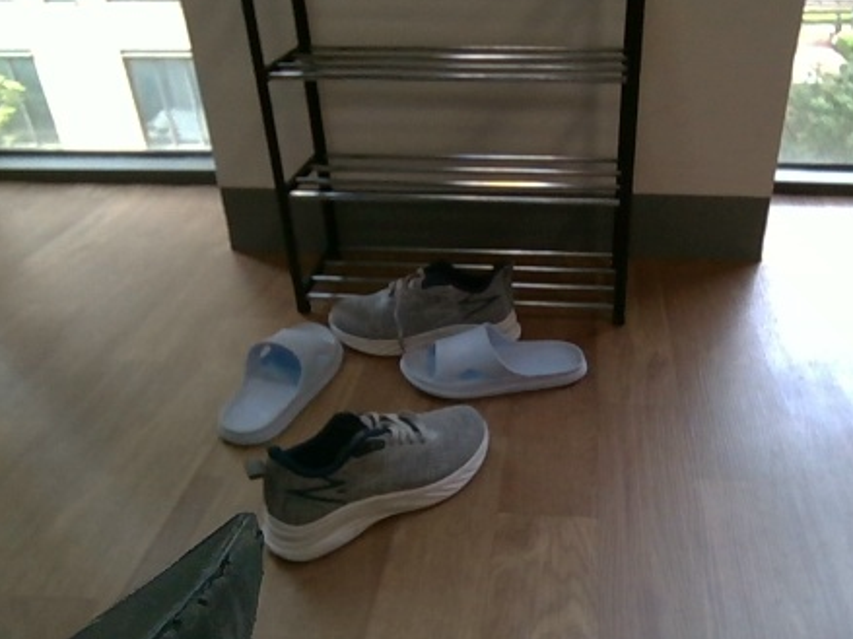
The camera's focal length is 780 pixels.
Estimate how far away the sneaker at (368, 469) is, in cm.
80.8
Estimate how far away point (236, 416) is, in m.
0.929
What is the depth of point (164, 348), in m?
1.126
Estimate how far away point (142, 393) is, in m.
1.032
